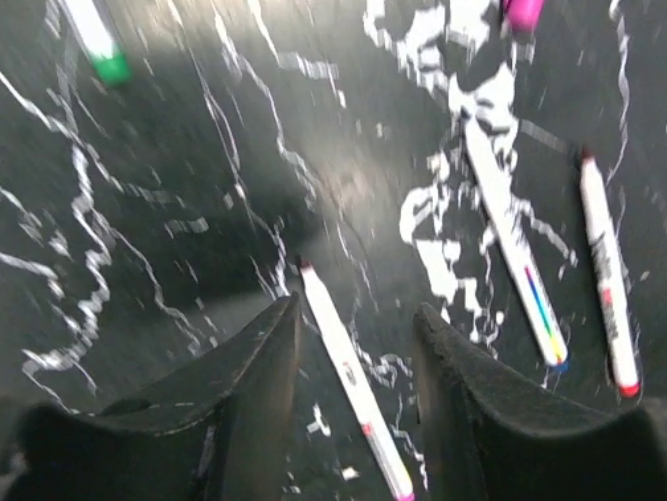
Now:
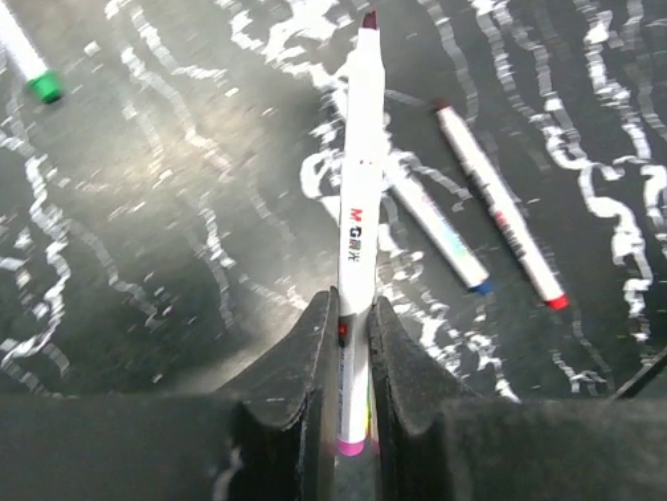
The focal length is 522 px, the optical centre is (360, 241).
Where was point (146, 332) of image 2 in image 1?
[185, 360]
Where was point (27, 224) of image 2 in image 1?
[63, 226]
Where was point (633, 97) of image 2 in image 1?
out of view
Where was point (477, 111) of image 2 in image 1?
[619, 164]
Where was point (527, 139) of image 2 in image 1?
[663, 205]
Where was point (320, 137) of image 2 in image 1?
[437, 169]
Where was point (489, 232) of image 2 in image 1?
[584, 303]
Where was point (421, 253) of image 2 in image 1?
[503, 316]
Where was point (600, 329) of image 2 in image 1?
hidden
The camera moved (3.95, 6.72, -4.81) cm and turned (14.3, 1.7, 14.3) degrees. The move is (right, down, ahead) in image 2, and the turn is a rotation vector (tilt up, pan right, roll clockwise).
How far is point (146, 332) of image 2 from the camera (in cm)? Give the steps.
Match in image 1: (185, 360)
Lens distortion: small
Without the rotation = (185, 360) rotated by (-14.3, -1.7, -14.3) degrees = (204, 558)
Parallax in y = 558 - 332 = 226 px
Pixels from centre = 558 - 241 = 317 px
Depth = (focal length × move down - pixels from centre × move ahead) / parallax = (522 × 6.72 - 317 × (-4.81)) / 226 = (3507.84 - (-1524.77)) / 226 = 5032.61 / 226 = 22.3 cm
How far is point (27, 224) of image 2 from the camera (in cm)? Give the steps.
Match in image 1: (63, 226)
Lens distortion: small
Without the rotation = (63, 226) rotated by (-14.3, -1.7, -14.3) degrees = (51, 440)
Parallax in y = 440 - 224 = 216 px
Pixels from centre = 440 - 241 = 199 px
Depth = (focal length × move down - pixels from centre × move ahead) / parallax = (522 × 6.72 - 199 × (-4.81)) / 216 = (3507.84 - (-957.19)) / 216 = 4465.03 / 216 = 20.7 cm
